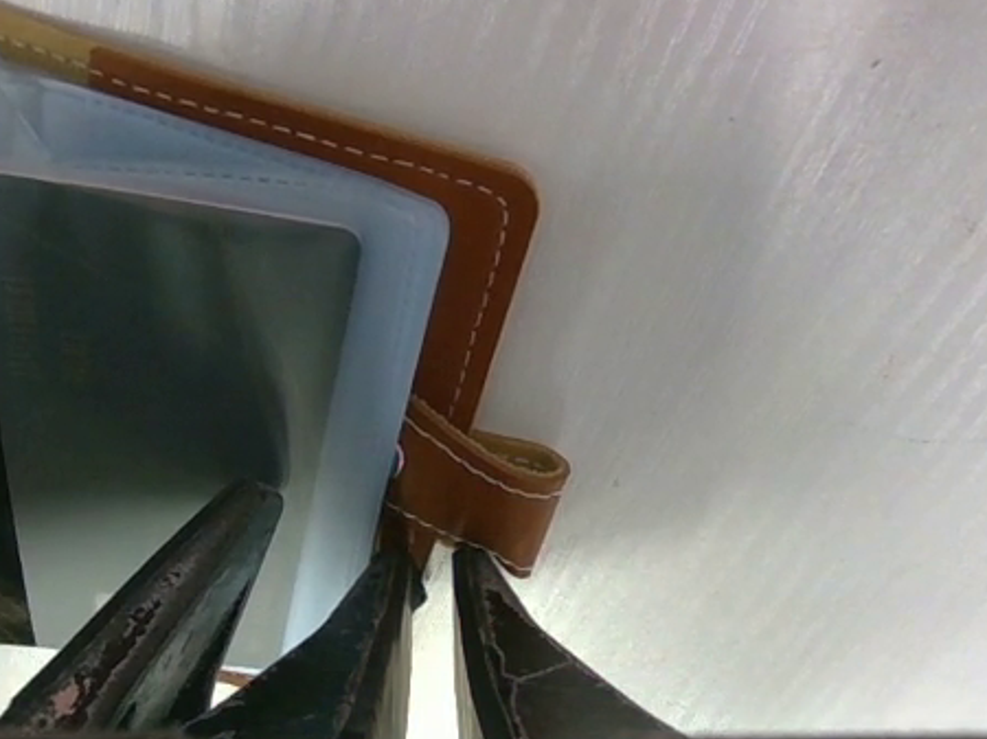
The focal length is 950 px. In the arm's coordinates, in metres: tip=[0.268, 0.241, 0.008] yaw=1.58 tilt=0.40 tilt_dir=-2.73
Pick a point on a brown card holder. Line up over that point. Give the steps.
Brown card holder: at (477, 490)
Going straight down, the gripper lands at: (426, 566)
Offset right in the image ≈ 0.008 m
Offset up in the image ≈ 0.019 m
Image right, in the arm's axes = (cos(yaw), sin(yaw)) = (cos(1.58), sin(1.58)) = (-0.009, 1.000)
Image up, in the arm's axes = (-sin(yaw), cos(yaw)) = (-1.000, -0.009)
Move = offset right × image right + offset up × image up = 0.008 × (-0.009, 1.000) + 0.019 × (-1.000, -0.009) = (-0.019, 0.008) m
New position = tip + move = (0.268, 0.241) + (-0.019, 0.008) = (0.249, 0.249) m
Length of the move = √((-0.019)² + 0.008²) = 0.021 m
Lined up to begin with (within 0.02 m)? 0.021 ≥ 0.02, so no
